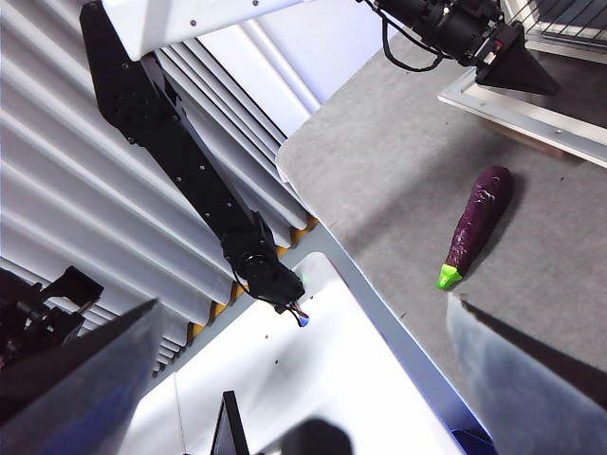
Tell me the width of the eggplant in the real world.
a: 3.9 cm b: 1.9 cm c: 0.9 cm

a: 3.9 cm

Range to the eggplant?
a: 51.0 cm b: 83.3 cm c: 136.2 cm d: 31.2 cm

a: 51.0 cm

Report the longest visible dimension of the eggplant.
a: 15.3 cm b: 9.8 cm

a: 15.3 cm

